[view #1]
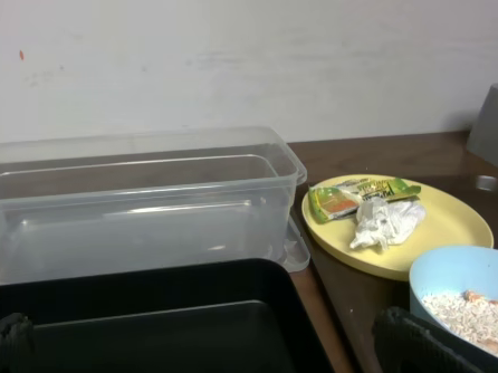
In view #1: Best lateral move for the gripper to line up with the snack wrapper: right.
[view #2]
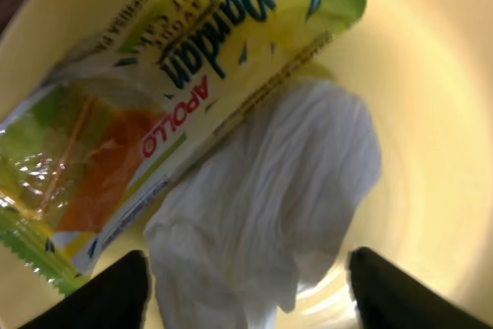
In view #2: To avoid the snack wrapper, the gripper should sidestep right.
